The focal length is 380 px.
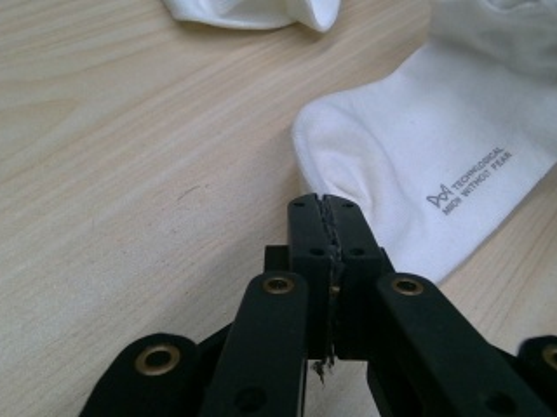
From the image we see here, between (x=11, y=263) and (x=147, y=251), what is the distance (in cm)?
3.8

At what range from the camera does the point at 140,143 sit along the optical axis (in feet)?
0.463

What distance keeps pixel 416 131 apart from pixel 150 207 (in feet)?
0.372

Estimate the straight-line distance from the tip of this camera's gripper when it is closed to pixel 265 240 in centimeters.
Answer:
2.3

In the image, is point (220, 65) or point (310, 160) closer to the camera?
point (310, 160)

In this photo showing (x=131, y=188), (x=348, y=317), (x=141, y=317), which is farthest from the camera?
(x=131, y=188)

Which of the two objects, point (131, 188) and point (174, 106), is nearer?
point (131, 188)

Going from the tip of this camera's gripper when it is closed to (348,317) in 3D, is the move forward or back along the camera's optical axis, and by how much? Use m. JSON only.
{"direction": "back", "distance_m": 0.040}

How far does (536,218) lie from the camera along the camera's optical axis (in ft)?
0.496

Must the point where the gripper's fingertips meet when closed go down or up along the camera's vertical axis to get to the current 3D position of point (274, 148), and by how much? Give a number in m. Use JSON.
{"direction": "up", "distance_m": 0.031}

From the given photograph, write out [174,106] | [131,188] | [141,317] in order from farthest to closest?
[174,106], [131,188], [141,317]

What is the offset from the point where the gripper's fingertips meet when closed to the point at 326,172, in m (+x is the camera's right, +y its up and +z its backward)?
(0.004, 0.020, -0.018)

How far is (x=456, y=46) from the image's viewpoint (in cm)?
17.9

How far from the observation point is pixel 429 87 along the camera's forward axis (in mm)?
175

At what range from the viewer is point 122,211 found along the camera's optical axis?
127 millimetres

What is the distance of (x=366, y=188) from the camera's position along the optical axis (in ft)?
0.437

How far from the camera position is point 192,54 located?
169mm

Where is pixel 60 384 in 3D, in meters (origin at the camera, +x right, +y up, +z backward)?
(-0.057, -0.046, -0.099)

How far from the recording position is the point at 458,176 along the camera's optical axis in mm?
151

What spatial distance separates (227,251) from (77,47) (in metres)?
0.112

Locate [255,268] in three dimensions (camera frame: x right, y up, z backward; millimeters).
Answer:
(-8, -19, -123)

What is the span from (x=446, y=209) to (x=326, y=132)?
2.11 inches

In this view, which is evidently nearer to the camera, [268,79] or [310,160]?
[310,160]

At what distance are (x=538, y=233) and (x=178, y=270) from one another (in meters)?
0.139

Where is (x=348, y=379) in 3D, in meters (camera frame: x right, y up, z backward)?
(0.020, -0.048, -0.106)

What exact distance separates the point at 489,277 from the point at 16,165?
0.557ft

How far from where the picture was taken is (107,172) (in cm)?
13.3
